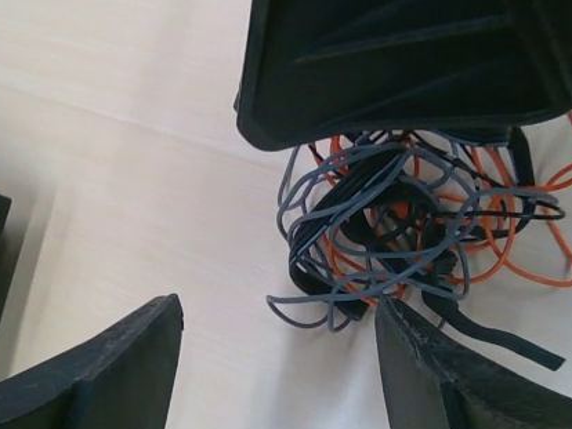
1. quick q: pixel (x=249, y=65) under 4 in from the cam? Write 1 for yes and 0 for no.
0
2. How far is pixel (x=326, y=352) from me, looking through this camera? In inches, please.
Around 8.4 in.
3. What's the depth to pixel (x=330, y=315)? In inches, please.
Around 8.2 in.
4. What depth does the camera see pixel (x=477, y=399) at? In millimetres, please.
Around 75 mm.
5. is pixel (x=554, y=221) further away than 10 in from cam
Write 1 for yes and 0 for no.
0
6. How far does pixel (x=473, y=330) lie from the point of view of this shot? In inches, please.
Around 7.6 in.
